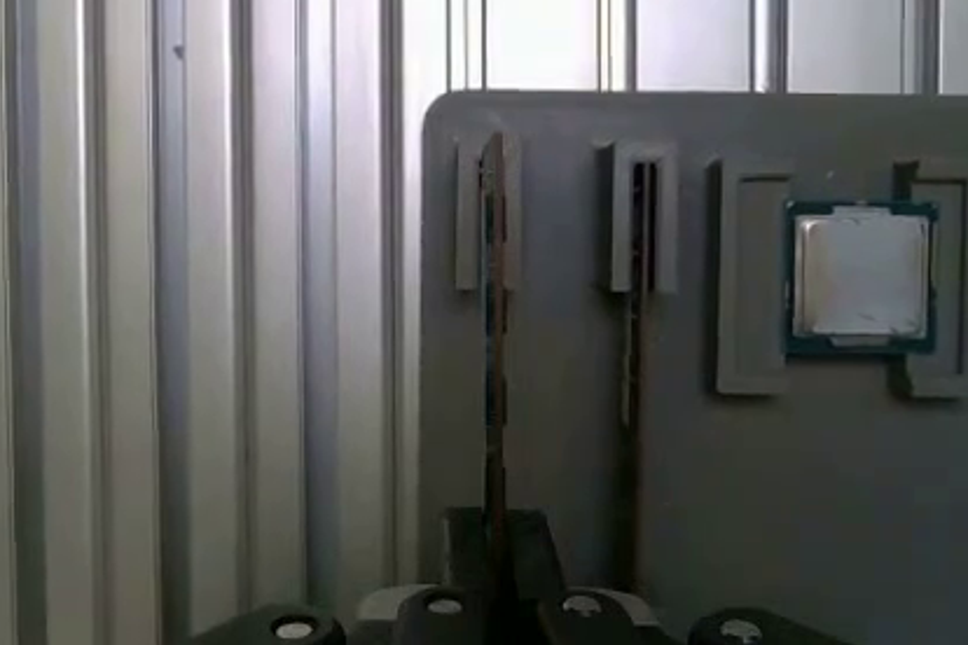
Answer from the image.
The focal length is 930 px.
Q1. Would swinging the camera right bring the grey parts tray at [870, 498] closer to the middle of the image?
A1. Yes

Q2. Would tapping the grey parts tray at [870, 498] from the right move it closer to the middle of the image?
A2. Yes

